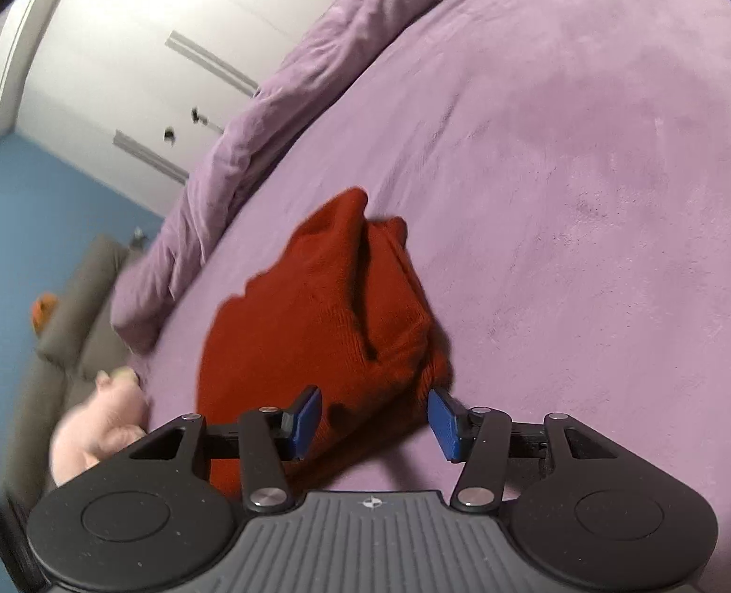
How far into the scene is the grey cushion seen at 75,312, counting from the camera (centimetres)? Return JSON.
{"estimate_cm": 124.0}
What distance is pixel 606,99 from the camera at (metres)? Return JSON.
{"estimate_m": 0.146}
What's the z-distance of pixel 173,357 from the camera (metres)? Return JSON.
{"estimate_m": 0.756}
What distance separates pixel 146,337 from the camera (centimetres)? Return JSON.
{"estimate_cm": 110.1}
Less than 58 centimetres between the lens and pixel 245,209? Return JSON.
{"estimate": false}
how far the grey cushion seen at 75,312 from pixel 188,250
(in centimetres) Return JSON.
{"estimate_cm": 92.8}
